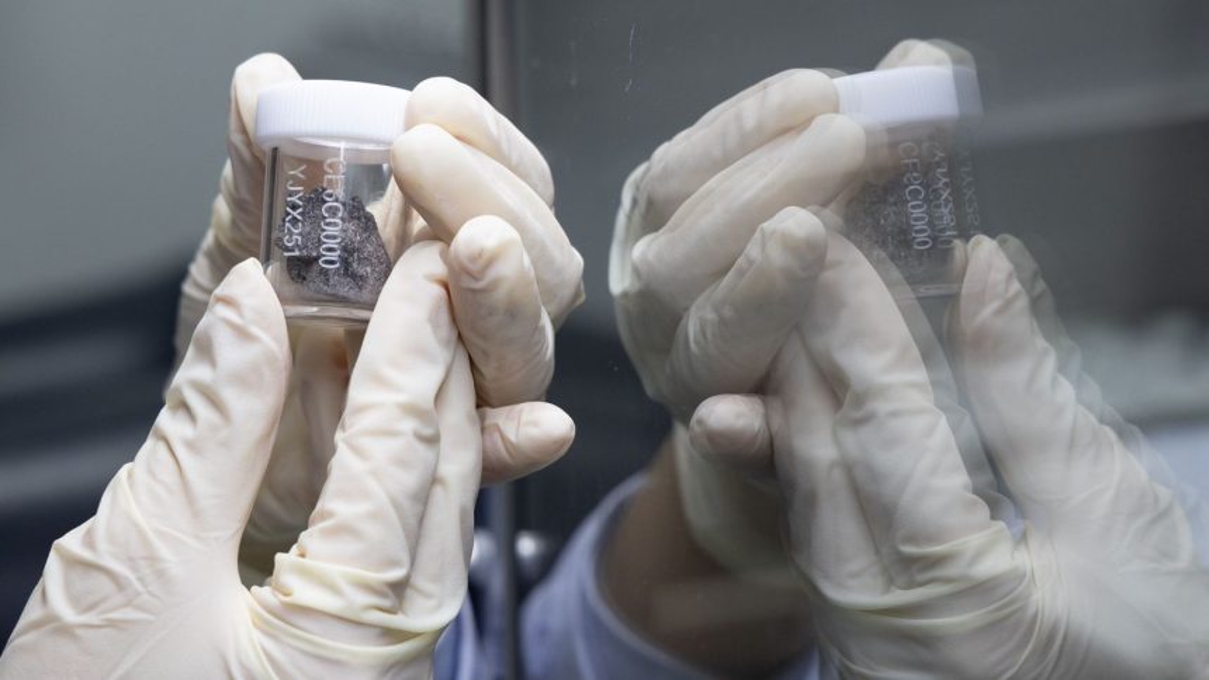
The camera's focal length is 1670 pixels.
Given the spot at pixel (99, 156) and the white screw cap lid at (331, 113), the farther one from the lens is the spot at pixel (99, 156).
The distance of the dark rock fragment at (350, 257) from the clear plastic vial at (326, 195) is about 0.017 m.
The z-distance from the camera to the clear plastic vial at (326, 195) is 0.434 m.
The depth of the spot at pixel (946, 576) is 0.400 m.
